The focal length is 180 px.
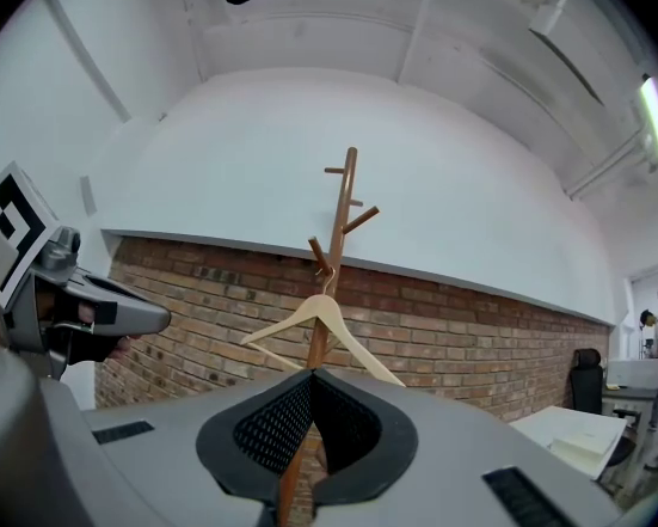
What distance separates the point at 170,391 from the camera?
49.1 cm

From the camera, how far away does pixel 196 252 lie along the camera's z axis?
2.341 ft

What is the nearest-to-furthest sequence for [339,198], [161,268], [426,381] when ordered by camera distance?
[339,198]
[426,381]
[161,268]

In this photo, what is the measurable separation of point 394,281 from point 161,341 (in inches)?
41.18

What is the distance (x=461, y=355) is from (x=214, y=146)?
154.8 centimetres

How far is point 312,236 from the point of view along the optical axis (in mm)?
605

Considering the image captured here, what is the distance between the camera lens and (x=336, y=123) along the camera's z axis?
0.824 metres

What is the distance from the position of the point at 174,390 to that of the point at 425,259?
1.131 m

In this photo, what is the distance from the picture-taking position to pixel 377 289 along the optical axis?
2.324 ft

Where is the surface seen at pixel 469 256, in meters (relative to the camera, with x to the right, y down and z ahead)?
(0.568, -0.037, 0.629)

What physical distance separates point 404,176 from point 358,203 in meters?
0.362

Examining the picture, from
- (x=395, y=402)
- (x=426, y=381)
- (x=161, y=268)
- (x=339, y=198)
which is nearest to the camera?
(x=395, y=402)

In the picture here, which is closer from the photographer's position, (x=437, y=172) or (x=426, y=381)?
(x=426, y=381)

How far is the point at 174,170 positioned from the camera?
69.6 centimetres

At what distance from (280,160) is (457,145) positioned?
1041 millimetres

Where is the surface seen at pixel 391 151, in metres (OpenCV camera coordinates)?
(0.297, -0.538, 0.775)

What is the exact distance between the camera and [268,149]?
73.4 centimetres

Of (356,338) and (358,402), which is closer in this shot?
(358,402)

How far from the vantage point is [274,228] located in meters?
0.605

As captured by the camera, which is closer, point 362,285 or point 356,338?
point 356,338

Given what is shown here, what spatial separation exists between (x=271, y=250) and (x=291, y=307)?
23.0 centimetres

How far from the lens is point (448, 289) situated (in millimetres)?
733

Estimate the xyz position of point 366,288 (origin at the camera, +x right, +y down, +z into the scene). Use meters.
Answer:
(0.148, 0.099, 0.707)
